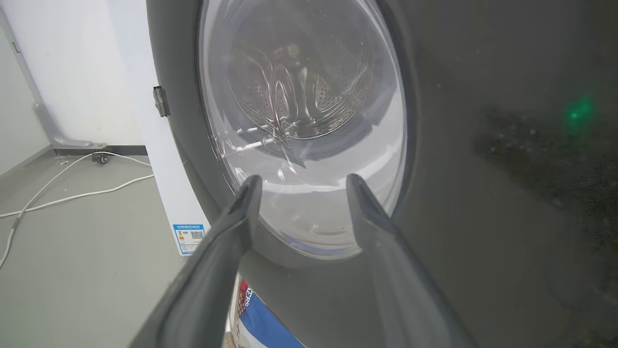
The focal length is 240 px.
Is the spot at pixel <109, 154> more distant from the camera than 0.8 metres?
Yes.
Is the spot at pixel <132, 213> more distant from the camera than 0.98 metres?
No.
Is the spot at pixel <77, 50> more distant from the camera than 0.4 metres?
Yes.
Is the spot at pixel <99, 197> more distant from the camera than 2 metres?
No.
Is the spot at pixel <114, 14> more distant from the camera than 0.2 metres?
Yes.
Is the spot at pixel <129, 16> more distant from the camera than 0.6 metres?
No.
